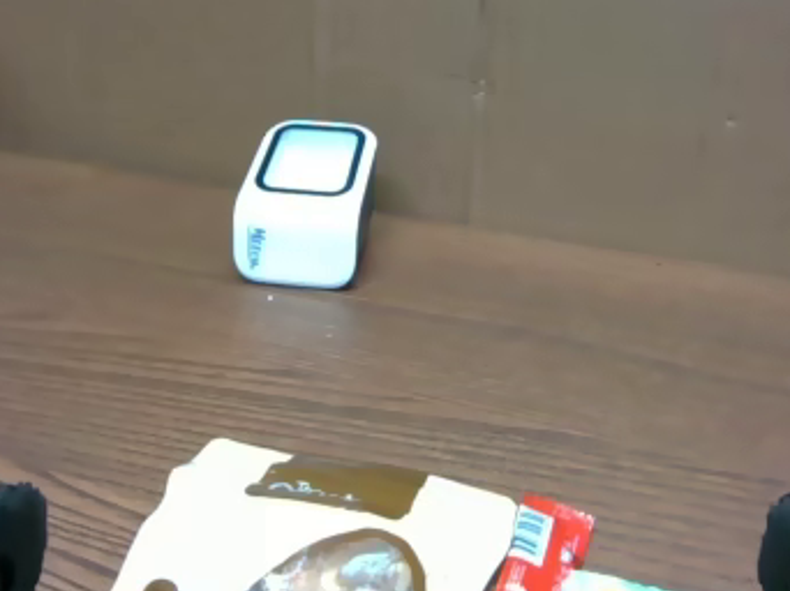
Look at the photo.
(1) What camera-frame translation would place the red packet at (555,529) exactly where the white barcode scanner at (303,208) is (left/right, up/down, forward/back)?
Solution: left 0.136m, up 0.151m, forward 0.189m
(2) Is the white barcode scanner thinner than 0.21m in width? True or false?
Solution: true
